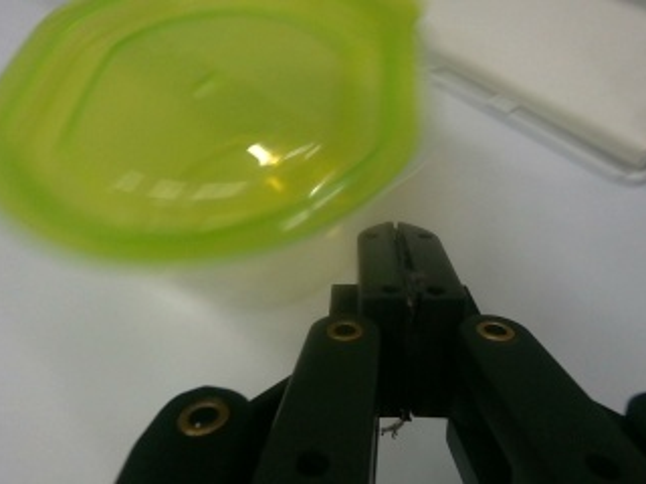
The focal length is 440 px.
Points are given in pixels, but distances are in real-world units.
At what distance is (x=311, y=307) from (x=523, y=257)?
0.243 ft

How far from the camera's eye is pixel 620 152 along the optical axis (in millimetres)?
147

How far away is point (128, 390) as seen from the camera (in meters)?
0.134

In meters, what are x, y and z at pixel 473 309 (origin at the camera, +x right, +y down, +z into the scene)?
(0.028, 0.012, 0.079)

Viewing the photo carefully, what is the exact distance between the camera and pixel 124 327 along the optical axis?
0.144 meters

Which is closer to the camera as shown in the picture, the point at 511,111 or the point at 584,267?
the point at 584,267

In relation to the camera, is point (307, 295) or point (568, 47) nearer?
point (307, 295)

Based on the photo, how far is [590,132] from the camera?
0.152 meters

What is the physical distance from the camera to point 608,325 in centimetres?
13.0

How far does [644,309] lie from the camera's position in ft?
0.431

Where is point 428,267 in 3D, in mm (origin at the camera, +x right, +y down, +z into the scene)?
(20, 5, 83)

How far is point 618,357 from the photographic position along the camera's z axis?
0.125m

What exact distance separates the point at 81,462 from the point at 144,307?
0.152 feet

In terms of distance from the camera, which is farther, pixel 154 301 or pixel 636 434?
pixel 154 301

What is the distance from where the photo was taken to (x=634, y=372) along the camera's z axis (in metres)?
0.122

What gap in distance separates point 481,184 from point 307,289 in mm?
84

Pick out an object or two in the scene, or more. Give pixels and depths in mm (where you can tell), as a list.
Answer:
- tub (196, 130)
- white base board (608, 69): 167 mm

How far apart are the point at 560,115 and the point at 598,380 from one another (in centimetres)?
9.5
